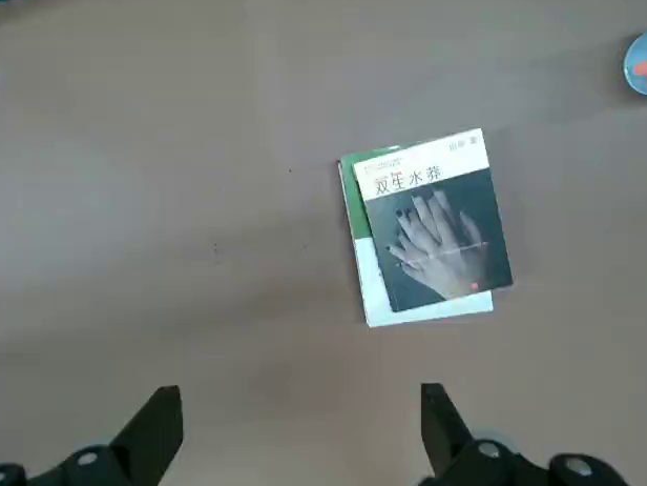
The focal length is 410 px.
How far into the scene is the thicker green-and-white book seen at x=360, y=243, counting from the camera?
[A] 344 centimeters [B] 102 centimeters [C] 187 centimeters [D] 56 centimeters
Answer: D
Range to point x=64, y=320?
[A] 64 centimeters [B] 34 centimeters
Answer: A
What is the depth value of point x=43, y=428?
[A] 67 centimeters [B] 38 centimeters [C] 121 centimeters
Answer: A
